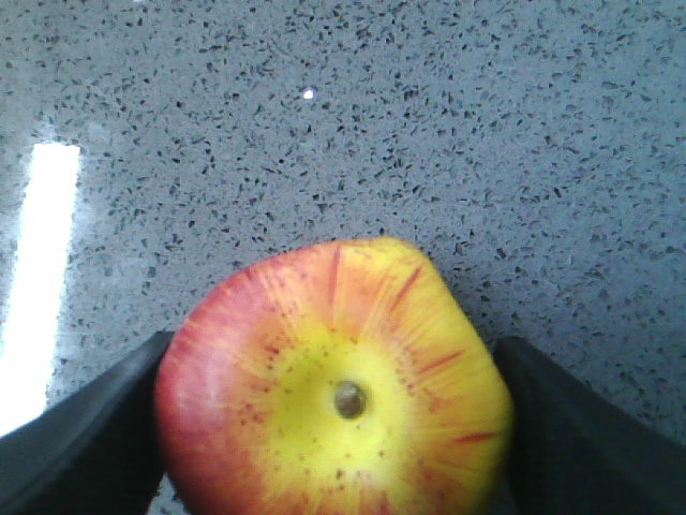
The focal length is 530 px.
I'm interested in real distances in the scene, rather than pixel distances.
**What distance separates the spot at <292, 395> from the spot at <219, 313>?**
The spot at <292, 395> and the spot at <219, 313> sit about 0.7 in from each other.

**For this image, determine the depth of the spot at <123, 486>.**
The spot at <123, 486> appears at a camera distance of 3.5 in.

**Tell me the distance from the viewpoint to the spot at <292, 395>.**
Along the camera's viewing axis, the spot at <292, 395> is 3.5 in out.

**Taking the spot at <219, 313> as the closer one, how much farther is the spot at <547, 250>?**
The front-to-back separation from the spot at <219, 313> back to the spot at <547, 250> is 2.7 in.

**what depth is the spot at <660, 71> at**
The estimated depth of the spot at <660, 71> from the camera is 6.8 in.

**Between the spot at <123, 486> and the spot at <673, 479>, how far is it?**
The straight-line distance between the spot at <673, 479> and the spot at <123, 486> is 3.2 in.

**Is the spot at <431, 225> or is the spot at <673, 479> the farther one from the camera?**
When the spot at <431, 225> and the spot at <673, 479> are compared by camera distance, the farther is the spot at <431, 225>.

